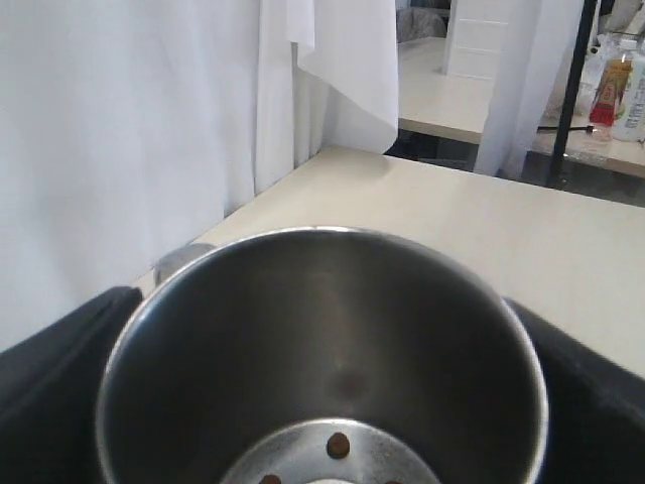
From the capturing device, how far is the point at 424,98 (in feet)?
3.941

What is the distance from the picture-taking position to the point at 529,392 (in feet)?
0.311

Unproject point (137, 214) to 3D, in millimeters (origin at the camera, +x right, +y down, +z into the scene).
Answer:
(-175, -5, 476)

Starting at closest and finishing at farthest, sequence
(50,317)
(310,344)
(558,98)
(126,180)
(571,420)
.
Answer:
(571,420) < (310,344) < (50,317) < (126,180) < (558,98)

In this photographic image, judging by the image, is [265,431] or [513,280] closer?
[265,431]

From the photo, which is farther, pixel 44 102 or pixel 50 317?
pixel 50 317

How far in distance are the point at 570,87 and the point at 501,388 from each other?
850 millimetres

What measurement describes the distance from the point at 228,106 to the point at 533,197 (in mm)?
439

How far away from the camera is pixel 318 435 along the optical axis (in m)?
0.121

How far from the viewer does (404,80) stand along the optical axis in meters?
1.384

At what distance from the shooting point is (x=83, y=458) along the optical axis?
0.088 meters

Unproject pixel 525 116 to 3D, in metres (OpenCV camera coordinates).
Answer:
(0.374, -0.188, 0.913)

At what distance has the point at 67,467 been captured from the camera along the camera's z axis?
3.30 inches

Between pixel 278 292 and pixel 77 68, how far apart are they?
345 millimetres

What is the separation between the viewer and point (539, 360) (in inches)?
3.61

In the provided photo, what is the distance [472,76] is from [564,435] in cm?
145.6

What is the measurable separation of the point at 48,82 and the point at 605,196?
0.980m

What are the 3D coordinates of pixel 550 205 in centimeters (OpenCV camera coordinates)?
(31.4, -1.9, 68.3)

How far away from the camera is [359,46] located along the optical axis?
0.663m

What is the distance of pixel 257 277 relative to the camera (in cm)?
11.4

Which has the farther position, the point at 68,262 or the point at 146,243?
the point at 146,243

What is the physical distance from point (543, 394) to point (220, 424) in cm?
7.1

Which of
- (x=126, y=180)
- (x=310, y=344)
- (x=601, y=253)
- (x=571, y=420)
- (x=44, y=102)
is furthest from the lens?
(x=601, y=253)
